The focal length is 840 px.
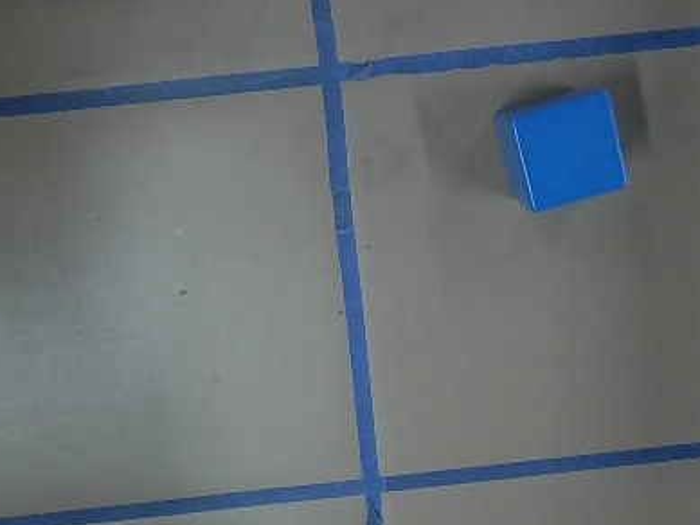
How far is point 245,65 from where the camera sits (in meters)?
0.443

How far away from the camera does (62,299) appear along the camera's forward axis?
0.468 m

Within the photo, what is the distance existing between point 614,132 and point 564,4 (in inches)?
3.24

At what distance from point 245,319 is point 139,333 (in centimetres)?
6.0

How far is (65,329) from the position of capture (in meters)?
0.472

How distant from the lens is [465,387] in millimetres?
482

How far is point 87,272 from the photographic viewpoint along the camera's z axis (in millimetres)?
465

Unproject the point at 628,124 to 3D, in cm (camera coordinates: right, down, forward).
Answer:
(15.1, -7.5, 45.1)

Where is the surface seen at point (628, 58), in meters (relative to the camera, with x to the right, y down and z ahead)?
(0.149, -0.109, 0.444)

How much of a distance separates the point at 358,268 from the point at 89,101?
6.61 inches

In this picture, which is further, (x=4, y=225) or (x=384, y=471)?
(x=384, y=471)

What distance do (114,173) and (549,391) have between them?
0.897ft

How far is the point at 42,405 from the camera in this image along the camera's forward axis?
0.481 metres

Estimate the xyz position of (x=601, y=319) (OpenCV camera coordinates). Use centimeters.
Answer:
(14.4, 3.2, 47.4)

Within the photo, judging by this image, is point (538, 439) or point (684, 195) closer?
point (684, 195)

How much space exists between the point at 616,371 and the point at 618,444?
47 mm

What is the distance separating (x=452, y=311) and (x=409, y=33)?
154mm

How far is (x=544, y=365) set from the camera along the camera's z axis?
48.0cm

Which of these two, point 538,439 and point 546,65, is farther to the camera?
point 538,439

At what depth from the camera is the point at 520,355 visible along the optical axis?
479mm

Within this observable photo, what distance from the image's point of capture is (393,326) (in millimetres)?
474
